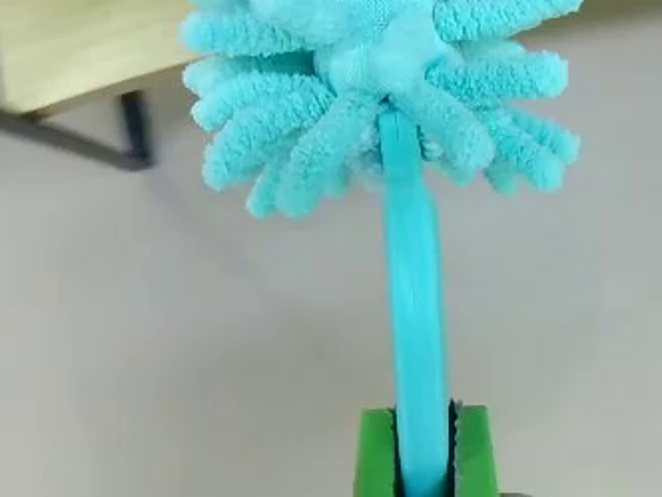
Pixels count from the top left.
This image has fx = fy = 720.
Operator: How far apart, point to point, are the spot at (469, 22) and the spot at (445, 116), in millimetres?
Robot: Close to 17 mm.
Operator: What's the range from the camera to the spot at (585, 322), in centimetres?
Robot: It's about 35.4 cm away.
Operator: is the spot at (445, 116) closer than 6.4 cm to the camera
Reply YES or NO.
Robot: NO
